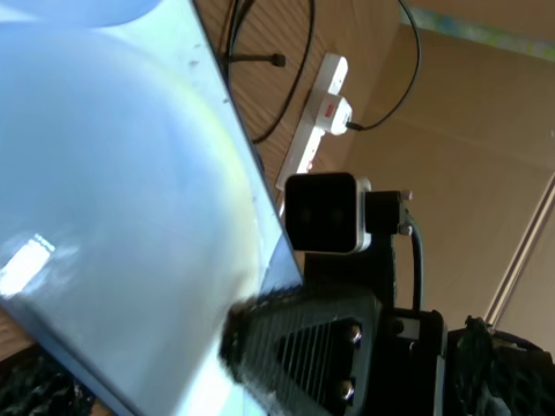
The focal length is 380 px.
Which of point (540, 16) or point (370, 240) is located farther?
point (540, 16)

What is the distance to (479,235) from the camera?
2.790 feet

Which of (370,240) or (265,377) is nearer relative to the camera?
(265,377)

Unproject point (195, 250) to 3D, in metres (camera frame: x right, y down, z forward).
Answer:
(-0.021, 0.011, 0.096)

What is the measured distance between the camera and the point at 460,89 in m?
0.873

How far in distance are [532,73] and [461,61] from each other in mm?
151

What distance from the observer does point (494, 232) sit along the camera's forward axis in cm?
84.1

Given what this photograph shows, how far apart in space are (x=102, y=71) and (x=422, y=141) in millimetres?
918

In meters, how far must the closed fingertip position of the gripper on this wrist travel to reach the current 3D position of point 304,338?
0.032

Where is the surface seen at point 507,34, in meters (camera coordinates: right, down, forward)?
(0.514, -0.390, 0.823)

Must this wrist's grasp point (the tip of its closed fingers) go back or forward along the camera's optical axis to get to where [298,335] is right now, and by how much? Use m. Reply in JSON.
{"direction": "forward", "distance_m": 0.026}

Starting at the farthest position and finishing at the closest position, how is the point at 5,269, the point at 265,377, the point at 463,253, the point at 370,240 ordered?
the point at 463,253 → the point at 370,240 → the point at 265,377 → the point at 5,269

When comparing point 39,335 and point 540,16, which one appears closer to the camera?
point 39,335

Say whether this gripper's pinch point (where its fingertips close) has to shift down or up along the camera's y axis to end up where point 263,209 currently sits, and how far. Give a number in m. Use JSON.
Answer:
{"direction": "up", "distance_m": 0.033}

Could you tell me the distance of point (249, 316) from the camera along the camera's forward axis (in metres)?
0.106

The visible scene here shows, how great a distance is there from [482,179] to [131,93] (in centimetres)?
92.2

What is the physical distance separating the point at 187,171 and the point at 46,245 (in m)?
0.037

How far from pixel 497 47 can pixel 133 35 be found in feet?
3.258

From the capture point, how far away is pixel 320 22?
46.7 centimetres

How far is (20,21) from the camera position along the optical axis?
0.212 feet

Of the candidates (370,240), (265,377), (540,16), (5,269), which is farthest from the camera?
(540,16)

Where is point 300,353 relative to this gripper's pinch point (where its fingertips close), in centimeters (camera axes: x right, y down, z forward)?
(0.6, 1.3, 2.5)

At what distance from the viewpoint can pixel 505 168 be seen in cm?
83.6

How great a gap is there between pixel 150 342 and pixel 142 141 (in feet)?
0.146

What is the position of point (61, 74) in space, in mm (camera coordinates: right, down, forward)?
(-40, -25, 69)

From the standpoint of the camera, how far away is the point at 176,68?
0.090 metres

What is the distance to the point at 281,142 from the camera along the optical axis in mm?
505
